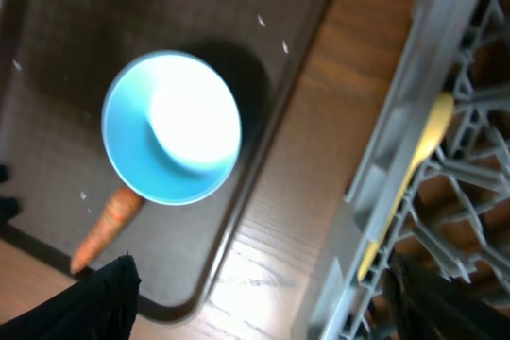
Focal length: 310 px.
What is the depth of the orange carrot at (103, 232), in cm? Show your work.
Actual size ≈ 2.3 cm
Edges: (95, 225), (113, 240)
Apparent size = √((113 - 95)² + (240 - 225)²) = 23 px
Distance from the camera = focal length × actual size / apparent size = 310 × 2.3 / 23 = 31.0 cm
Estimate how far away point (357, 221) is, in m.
0.197
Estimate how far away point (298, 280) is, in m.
0.290
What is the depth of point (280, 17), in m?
0.261
